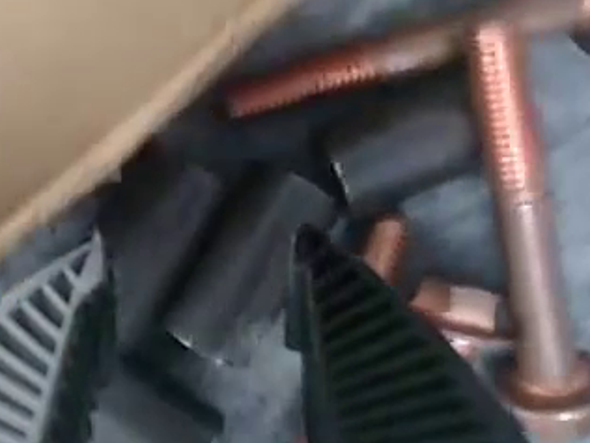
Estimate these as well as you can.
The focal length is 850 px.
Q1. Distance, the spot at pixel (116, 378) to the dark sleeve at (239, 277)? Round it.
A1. 3 centimeters

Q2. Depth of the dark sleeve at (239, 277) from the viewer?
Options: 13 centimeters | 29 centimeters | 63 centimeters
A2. 13 centimeters

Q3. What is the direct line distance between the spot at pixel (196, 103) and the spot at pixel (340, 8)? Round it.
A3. 3 centimeters

